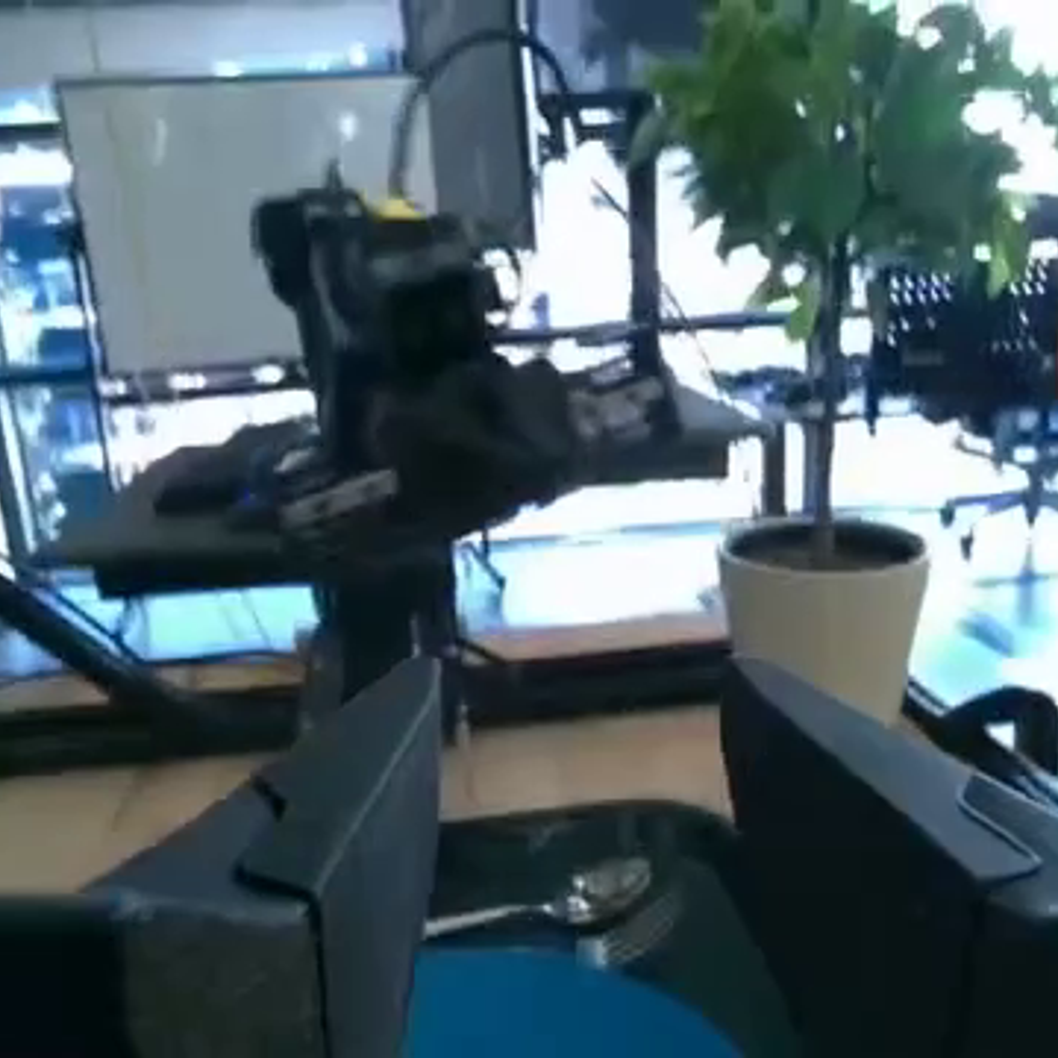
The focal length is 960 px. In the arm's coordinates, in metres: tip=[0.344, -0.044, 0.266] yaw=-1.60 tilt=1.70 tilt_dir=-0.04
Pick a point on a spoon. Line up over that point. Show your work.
Spoon: at (606, 891)
Where the gripper would land: below the picture
Gap right in the picture ≈ 0.033 m
Gap up in the picture ≈ 0.331 m
Picture right, in the arm's axes = (cos(yaw), sin(yaw)) = (cos(-1.60), sin(-1.60)) = (-0.029, -1.000)
Picture up, in the arm's axes = (-sin(yaw), cos(yaw)) = (1.000, -0.029)
Move = gap right × picture right + gap up × picture up = 0.033 × (-0.029, -1.000) + 0.331 × (1.000, -0.029) = (0.330, -0.043) m
Goal = tip + move = (0.344, -0.044) + (0.330, -0.043) = (0.674, -0.087) m
Length of the move = √(0.330² + (-0.043)²) = 0.333 m
Already lined up (within 0.02 m)? 0.333 ≥ 0.02, so no
